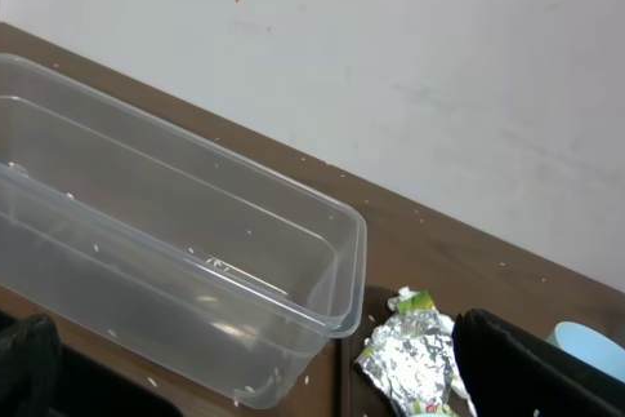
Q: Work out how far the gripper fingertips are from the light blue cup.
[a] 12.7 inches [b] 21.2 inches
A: [a]
